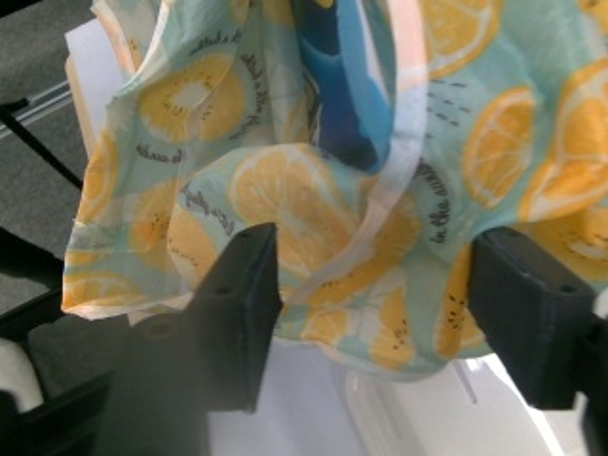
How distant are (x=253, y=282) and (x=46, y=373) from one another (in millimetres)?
459

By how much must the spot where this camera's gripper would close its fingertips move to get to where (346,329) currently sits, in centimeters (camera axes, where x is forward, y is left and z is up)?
(0.8, 0.6, -2.3)

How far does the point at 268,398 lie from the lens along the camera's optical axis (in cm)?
29.7

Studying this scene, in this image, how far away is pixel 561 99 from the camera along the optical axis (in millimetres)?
82

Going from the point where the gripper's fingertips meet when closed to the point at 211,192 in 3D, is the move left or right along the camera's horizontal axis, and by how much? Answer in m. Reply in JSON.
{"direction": "left", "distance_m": 0.045}

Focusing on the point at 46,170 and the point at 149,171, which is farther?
the point at 46,170

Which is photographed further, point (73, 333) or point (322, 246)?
point (73, 333)

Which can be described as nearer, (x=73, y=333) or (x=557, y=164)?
(x=557, y=164)

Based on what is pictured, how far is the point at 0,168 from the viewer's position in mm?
1299

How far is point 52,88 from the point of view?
132.1 centimetres

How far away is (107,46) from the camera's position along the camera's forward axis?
41.6 cm

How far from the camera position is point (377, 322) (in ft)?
0.376

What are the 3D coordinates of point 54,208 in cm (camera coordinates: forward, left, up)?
(121.9, 70.0, 5.6)

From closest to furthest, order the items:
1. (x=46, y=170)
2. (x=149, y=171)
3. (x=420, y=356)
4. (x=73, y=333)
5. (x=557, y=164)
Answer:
1. (x=557, y=164)
2. (x=420, y=356)
3. (x=149, y=171)
4. (x=73, y=333)
5. (x=46, y=170)

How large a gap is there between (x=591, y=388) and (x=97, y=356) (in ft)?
1.530

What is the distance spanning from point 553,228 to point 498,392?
0.705 feet

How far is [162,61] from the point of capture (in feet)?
0.365

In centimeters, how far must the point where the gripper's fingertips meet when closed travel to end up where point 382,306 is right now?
1.6

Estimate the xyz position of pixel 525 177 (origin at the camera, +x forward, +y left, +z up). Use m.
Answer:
(0.088, -0.049, 0.011)

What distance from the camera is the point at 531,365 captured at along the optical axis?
0.071m

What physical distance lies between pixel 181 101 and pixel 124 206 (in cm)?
4.0

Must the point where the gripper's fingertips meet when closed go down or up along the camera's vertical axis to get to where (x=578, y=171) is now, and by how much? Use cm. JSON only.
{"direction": "up", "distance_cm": 1.8}

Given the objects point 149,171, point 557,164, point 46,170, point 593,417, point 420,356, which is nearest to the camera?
point 593,417

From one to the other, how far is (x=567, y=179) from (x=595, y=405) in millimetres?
45

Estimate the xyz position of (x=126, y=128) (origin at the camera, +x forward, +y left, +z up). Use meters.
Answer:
(0.124, 0.051, 0.029)

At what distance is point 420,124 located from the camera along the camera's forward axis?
81 millimetres

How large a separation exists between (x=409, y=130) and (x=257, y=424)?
10.66 inches
